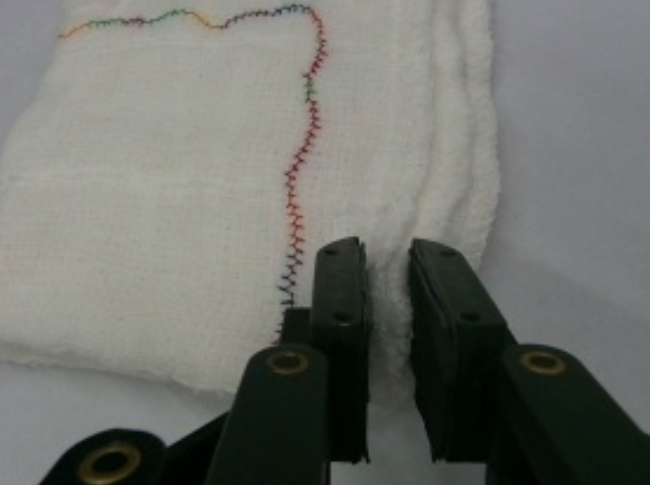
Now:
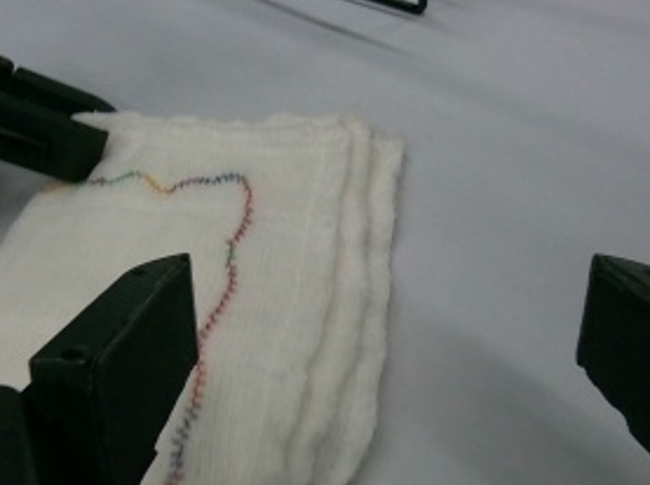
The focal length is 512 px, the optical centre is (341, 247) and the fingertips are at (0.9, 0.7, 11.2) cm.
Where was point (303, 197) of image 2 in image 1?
[385, 25]
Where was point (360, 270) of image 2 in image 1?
[461, 98]
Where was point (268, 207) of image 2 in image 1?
[344, 37]
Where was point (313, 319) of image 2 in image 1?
[415, 150]
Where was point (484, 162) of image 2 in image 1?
out of view
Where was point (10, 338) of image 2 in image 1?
[67, 190]
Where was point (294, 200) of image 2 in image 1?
[374, 28]
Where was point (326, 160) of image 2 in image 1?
out of view
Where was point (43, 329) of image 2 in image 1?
[102, 177]
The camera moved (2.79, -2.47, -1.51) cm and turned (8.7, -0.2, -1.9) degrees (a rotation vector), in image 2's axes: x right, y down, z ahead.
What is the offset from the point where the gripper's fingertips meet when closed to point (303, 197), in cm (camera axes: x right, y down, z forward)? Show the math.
Same point in image 1: (385, 25)
Lens distortion: small
Corrected for the turn = (385, 25) rotated by (-8.7, 0.2, 1.9) degrees = (390, 114)
Shift in x = 390 - 303 = 87 px
Pixels from centre = 390 - 341 = 49 px
Depth = (focal length * move right - pixels from centre * move ahead) / shift = (512 * 2.79 - 49 * (-1.51)) / 87 = (1428.48 - (-73.99)) / 87 = 1502.47 / 87 = 17.3 cm
Right of the camera = (x - centre x) * depth / focal length = (303 - 341) * 17.3 / 512 = -1.3 cm
Down from the camera = (y - centre y) * depth / focal length = (197 - 247) * 17.3 / 512 = -1.7 cm
Offset = (right, down, depth) - fingertips = (-1.3, -1.7, 17.3) - (0.9, 0.7, 11.2) = (-2.2, -2.4, 6.1) cm
Between the fingers? no
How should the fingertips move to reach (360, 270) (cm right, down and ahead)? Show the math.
Same point in image 1: (461, 98)
Lens distortion: small
Corrected for the turn = (461, 98) rotated by (-8.7, 0.2, 1.9) degrees = (463, 183)
Shift in x = 463 - 360 = 103 px
Pixels from centre = 463 - 341 = 122 px
Depth = (focal length * move right - pixels from centre * move ahead) / shift = (512 * 2.79 - 122 * (-1.51)) / 103 = (1428.48 - (-184.22)) / 103 = 1612.7 / 103 = 15.7 cm
Right of the camera = (x - centre x) * depth / focal length = (360 - 341) * 15.7 / 512 = 0.6 cm
Down from the camera = (y - centre y) * depth / focal length = (270 - 247) * 15.7 / 512 = 0.7 cm
Offset = (right, down, depth) - fingertips = (0.6, 0.7, 15.7) - (0.9, 0.7, 11.2) = (-0.3, 0.0, 4.5) cm
Between the fingers? no
